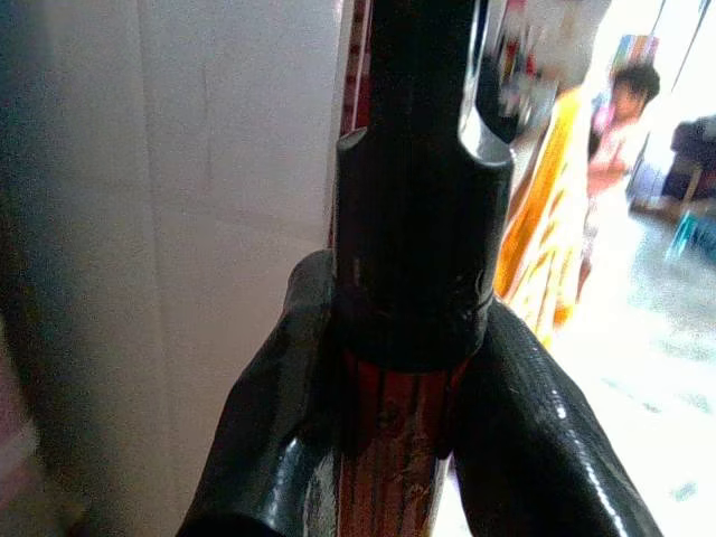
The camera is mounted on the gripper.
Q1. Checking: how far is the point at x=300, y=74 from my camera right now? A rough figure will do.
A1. around 34 centimeters

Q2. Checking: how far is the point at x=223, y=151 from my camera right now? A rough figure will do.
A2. around 39 centimeters

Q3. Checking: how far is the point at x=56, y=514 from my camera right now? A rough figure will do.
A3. around 51 centimeters

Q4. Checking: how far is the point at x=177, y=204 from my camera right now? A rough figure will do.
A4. around 42 centimeters

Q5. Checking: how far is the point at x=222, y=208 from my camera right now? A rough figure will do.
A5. around 41 centimeters

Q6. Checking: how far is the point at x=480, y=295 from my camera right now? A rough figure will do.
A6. around 6 centimeters

